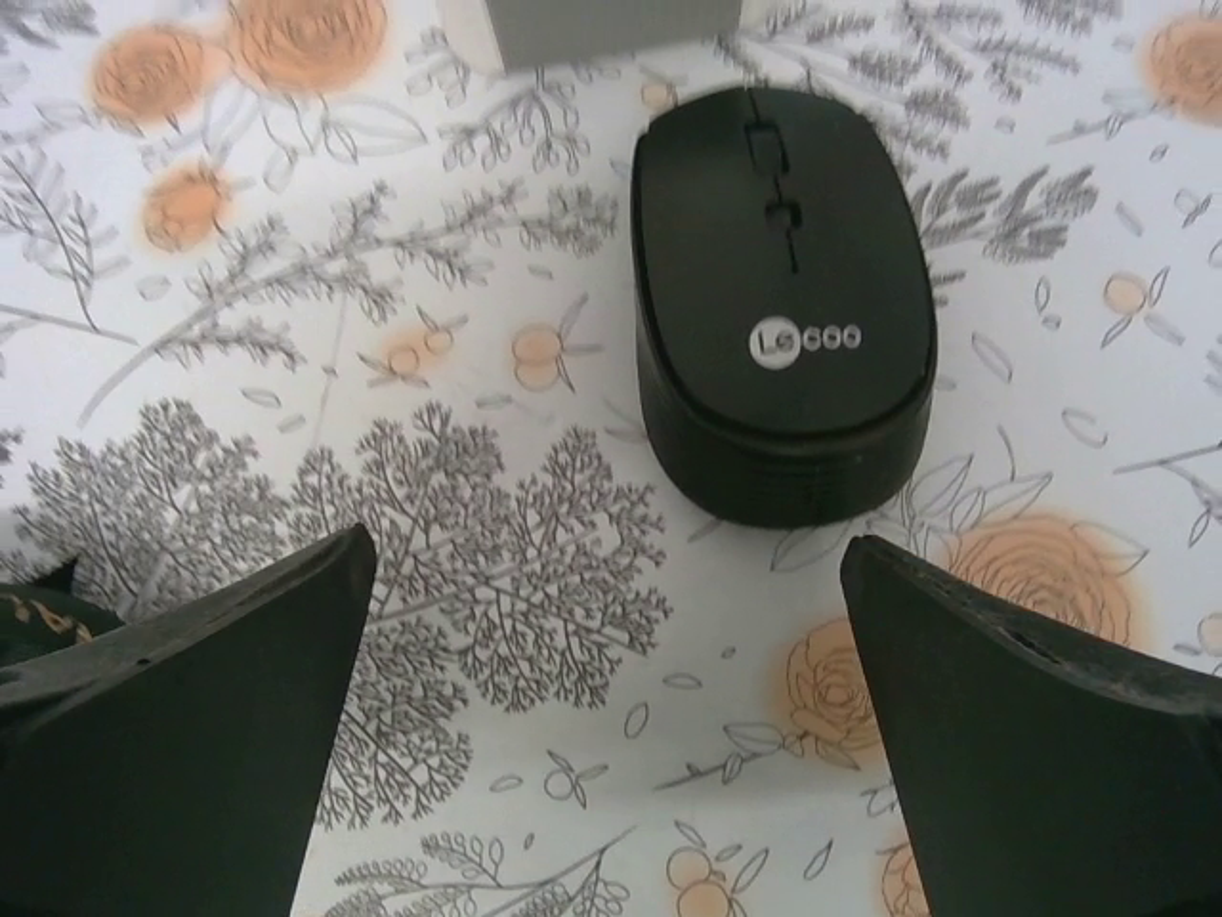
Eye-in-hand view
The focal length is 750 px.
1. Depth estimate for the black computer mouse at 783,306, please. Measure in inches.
It's roughly 6 in from the lens.
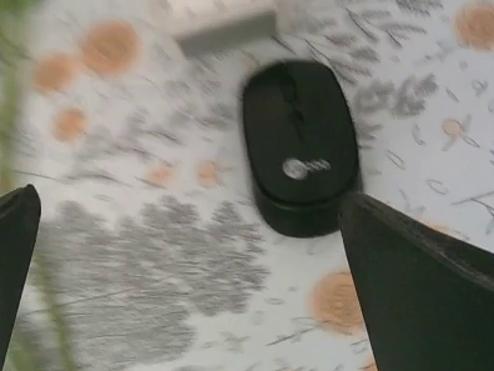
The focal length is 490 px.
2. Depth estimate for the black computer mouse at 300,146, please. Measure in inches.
It's roughly 10 in from the lens.
